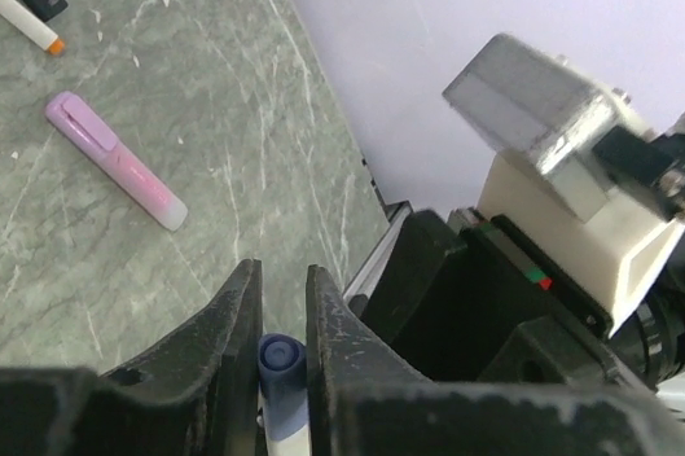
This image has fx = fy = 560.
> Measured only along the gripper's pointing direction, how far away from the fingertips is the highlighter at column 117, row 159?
17.6 centimetres
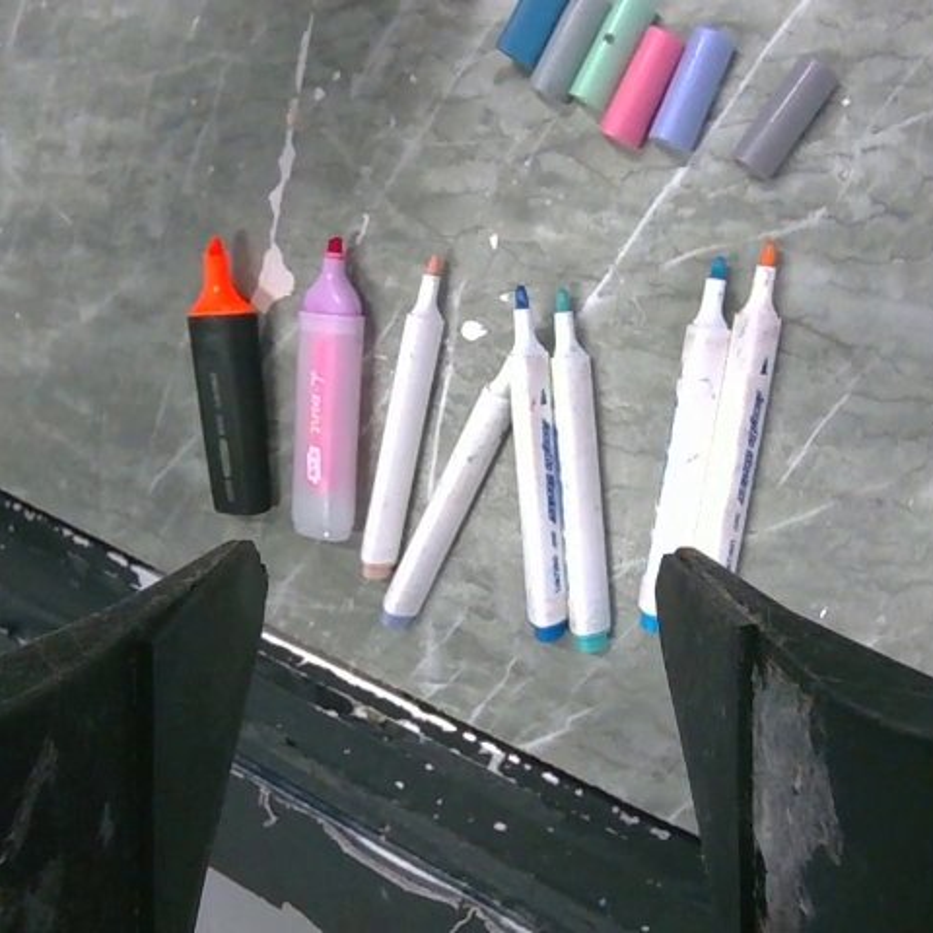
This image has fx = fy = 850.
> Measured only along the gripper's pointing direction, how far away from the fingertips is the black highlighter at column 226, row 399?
12.9 centimetres
